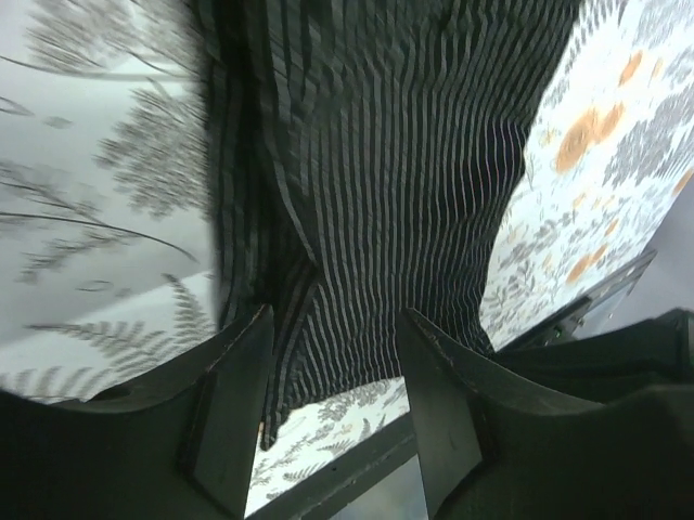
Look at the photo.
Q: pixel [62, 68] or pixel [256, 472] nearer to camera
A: pixel [62, 68]
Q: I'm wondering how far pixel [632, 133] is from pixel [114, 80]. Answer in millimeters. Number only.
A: 384
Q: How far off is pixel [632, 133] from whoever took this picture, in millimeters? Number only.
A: 343
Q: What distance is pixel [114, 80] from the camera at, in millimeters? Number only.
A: 109
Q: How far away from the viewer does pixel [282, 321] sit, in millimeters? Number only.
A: 188
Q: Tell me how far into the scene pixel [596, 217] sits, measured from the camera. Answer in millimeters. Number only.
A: 406
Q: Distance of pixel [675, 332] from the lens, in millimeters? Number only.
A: 185
